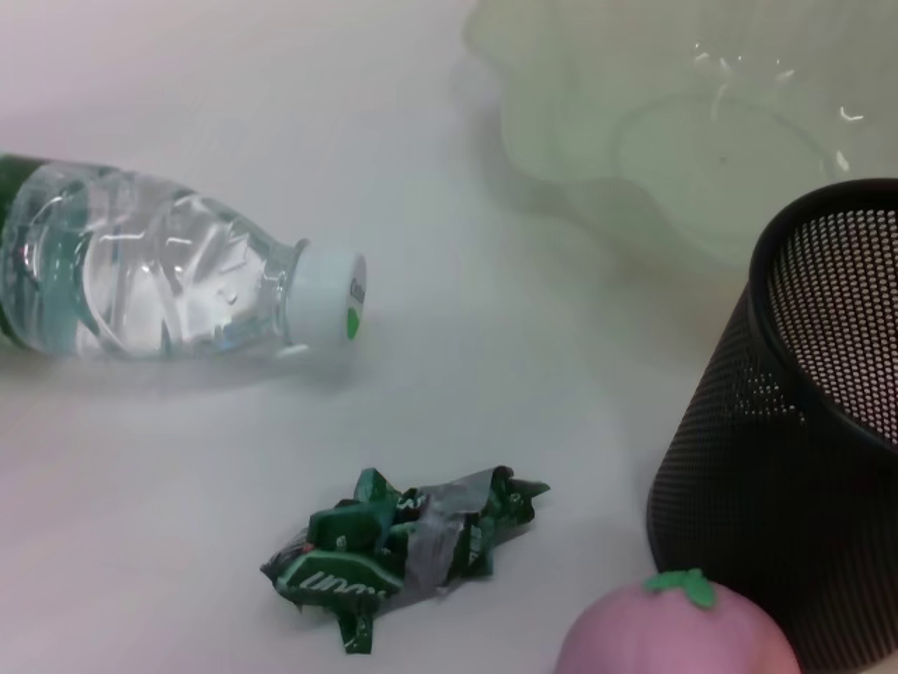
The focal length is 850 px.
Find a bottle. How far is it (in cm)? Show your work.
Location: (155, 288)
Edge pixels: (174, 359), (188, 188)
Apparent span = √((188 − 174)² + (359 − 188)²) = 172 px
True span ≈ 5.2 cm
Depth = focal length × true span / apparent span = 850 × 5.2 / 172 = 25.7 cm
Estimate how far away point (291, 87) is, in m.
0.38
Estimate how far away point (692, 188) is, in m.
0.34
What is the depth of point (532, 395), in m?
0.28
